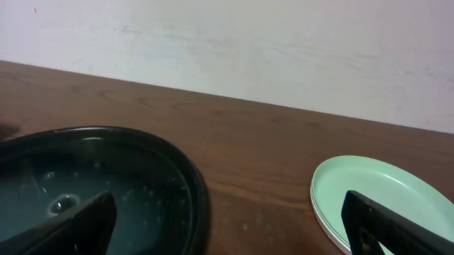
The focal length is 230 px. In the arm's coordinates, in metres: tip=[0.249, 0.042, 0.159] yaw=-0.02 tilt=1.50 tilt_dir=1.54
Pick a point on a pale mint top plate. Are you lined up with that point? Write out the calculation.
Pale mint top plate: at (384, 191)
Going straight down, the gripper lands: below the image
Offset right in the image ≈ 0.242 m
Offset up in the image ≈ 0.183 m
Image right, in the arm's axes = (cos(yaw), sin(yaw)) = (cos(-0.02), sin(-0.02)) = (1.000, -0.020)
Image up, in the arm's axes = (-sin(yaw), cos(yaw)) = (0.020, 1.000)
Move = offset right · image right + offset up · image up = 0.242 · (1.000, -0.020) + 0.183 · (0.020, 1.000) = (0.246, 0.178) m
New position = tip + move = (0.249, 0.042) + (0.246, 0.178) = (0.495, 0.220) m
Distance to move = √(0.246² + 0.178²) = 0.304 m
Lined up (within 0.02 m)? 0.304 ≥ 0.02, so no
